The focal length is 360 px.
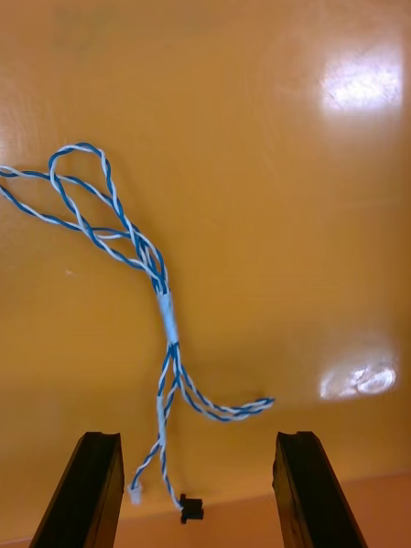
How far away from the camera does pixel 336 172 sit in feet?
0.44

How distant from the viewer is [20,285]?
13.4 cm

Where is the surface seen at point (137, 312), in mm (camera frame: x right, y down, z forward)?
(-26, 15, 141)

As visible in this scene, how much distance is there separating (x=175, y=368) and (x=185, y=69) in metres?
0.11

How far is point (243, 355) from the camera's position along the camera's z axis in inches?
5.95

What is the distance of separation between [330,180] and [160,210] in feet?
0.21

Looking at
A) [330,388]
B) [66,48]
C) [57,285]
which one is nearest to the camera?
[66,48]

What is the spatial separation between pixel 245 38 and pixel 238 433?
0.16 m

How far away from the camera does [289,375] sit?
156mm

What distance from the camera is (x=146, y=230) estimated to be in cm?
13.2

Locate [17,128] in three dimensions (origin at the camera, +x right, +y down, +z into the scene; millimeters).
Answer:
(-63, -49, 118)

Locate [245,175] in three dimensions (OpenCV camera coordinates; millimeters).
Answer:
(15, -36, 130)

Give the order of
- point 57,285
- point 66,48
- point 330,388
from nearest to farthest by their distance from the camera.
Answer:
point 66,48 → point 57,285 → point 330,388

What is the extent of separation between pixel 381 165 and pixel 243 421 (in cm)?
12.0

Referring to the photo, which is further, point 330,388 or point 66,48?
point 330,388

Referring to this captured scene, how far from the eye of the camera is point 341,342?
15.4 centimetres

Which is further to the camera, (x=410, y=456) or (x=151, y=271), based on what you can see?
(x=410, y=456)

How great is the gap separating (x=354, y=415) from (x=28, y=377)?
0.14 meters

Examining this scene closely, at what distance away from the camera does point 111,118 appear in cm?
12.0

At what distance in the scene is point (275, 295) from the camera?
0.475ft

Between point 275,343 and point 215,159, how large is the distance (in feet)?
0.26

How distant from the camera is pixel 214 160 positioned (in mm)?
127
